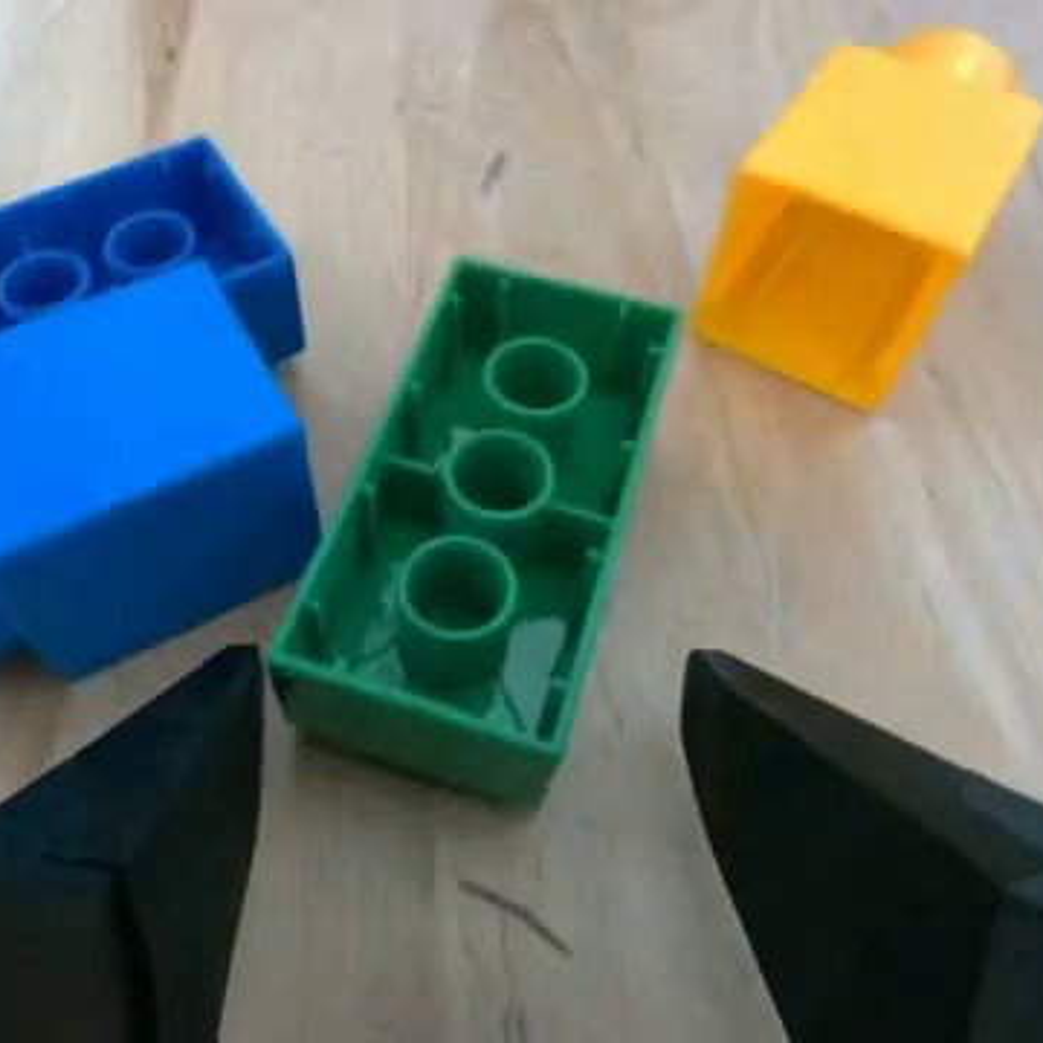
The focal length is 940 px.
Someone told to hand over the left one of the yellow plastic brick at (873, 178) and the long green plastic brick at (450, 488), as seen in this photo, gives the yellow plastic brick at (873, 178). Was that wrong?
yes
Which side edge of the frame is the yellow plastic brick at (873, 178) farthest from: right or left?
left
If this photo were flipped upside down, would the long green plastic brick at (450, 488) appear above the yellow plastic brick at (873, 178)?
yes
